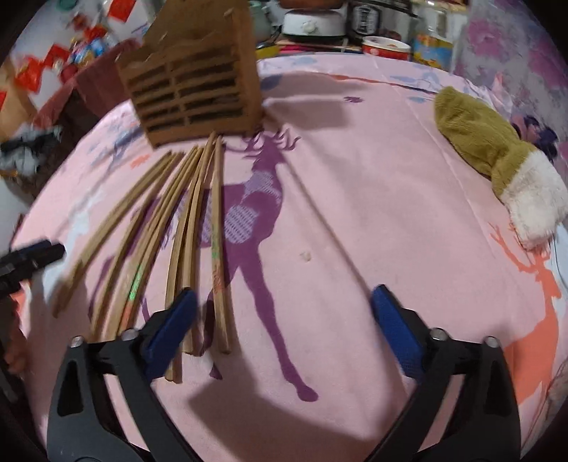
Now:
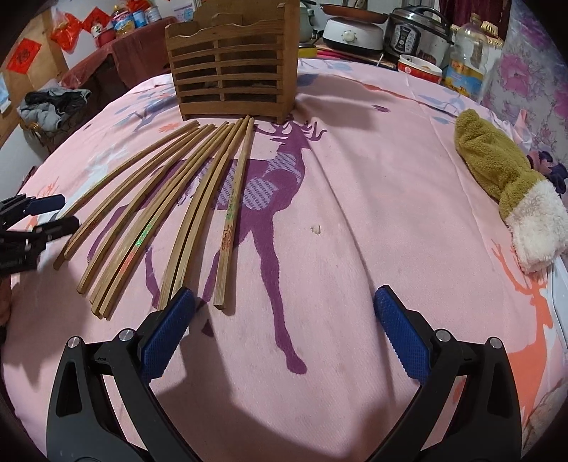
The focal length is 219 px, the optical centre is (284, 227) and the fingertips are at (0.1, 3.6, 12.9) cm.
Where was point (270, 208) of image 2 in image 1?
[254, 239]
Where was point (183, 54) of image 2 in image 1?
[139, 83]
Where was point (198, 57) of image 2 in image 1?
[155, 83]
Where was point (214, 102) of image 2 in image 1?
[179, 127]
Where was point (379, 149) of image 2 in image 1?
[357, 147]
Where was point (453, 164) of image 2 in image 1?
[438, 147]
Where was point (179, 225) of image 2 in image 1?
[167, 271]
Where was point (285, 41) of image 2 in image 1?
[239, 50]
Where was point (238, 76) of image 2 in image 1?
[198, 96]
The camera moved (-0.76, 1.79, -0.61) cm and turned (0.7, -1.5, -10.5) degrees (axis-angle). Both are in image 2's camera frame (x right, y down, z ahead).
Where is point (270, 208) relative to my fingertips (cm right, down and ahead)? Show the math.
In image 1: (254, 239)
Lens distortion: small
Without the rotation = (254, 239) rotated by (-0.7, 1.5, 10.5) degrees = (258, 236)
Shift in y = 236 − 208 = 28 px
Pixels from centre = 236 − 227 = 9 px
Depth = (focal length × move down − pixels from centre × move ahead) / shift = (219 × 1.79 − 9 × (-0.61)) / 28 = (392.01 − (-5.49)) / 28 = 397.5 / 28 = 14.2 cm
Right of the camera = (x − centre x) × depth / focal length = (270 − 284) × 14.2 / 219 = -0.9 cm
Down from the camera = (y − centre y) × depth / focal length = (208 − 227) × 14.2 / 219 = -1.2 cm
Offset = (right, down, depth) − fingertips = (-0.9, -1.2, 14.2) − (0.1, 3.6, 12.9) = (-1.0, -4.8, 1.3) cm
Between the fingers? no
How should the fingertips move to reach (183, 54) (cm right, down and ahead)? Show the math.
In image 1: (139, 83)
Lens distortion: too large to triangulate
Depth ≈ 17.0 cm
Right of the camera ≈ -11.4 cm
Down from the camera ≈ -19.5 cm
Offset = (right, down, depth) − fingertips = (-11.4, -19.5, 17.0) − (0.1, 3.6, 12.9) = (-11.5, -23.1, 4.1) cm
Between the fingers? no
